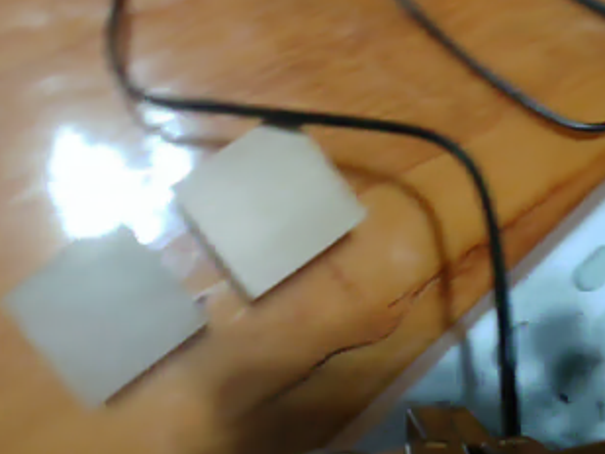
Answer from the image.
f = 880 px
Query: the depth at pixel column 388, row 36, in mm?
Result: approximately 360 millimetres
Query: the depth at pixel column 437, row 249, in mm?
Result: approximately 357 millimetres
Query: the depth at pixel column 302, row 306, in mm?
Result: approximately 348 millimetres
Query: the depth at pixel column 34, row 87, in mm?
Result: approximately 340 millimetres
